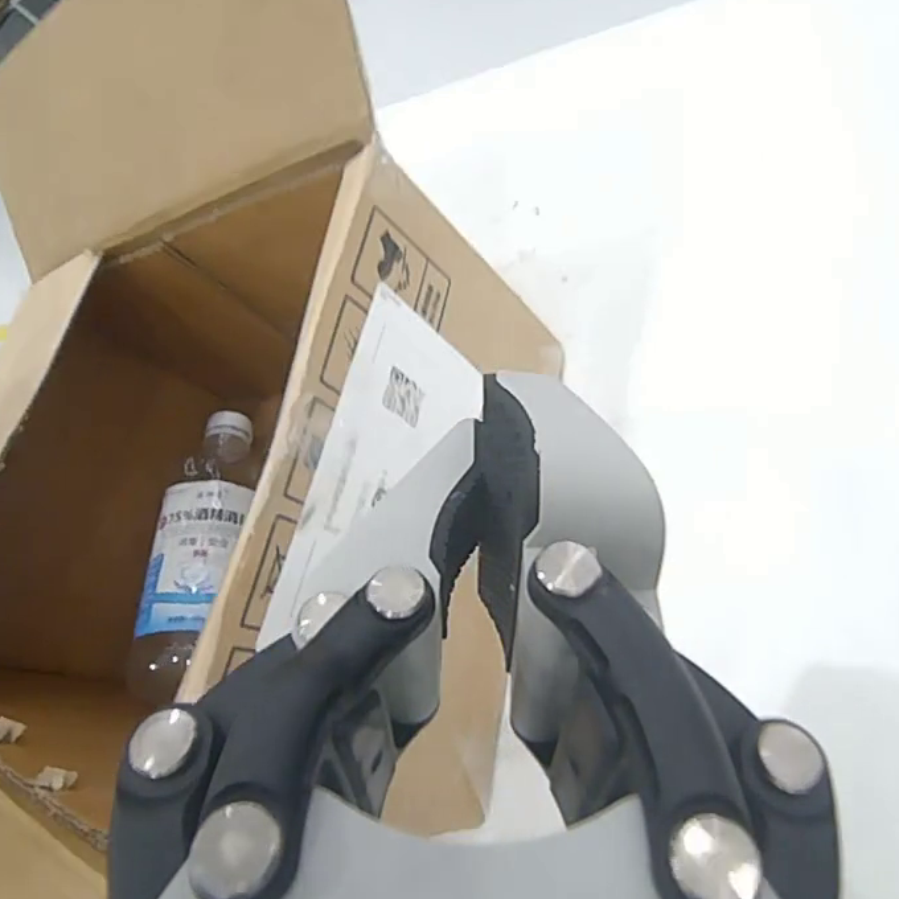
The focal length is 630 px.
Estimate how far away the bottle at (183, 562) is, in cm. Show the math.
Actual span ~ 17.7 cm
Edges: (134, 695), (239, 414)
Apparent span = sqrt((239 - 134)**2 + (695 - 414)**2) = 300 px
Depth = focal length * actual span / apparent span = 630 * 17.7 / 300 = 37.2 cm
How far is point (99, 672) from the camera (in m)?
0.38
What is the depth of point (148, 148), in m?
0.29
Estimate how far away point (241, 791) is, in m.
0.06
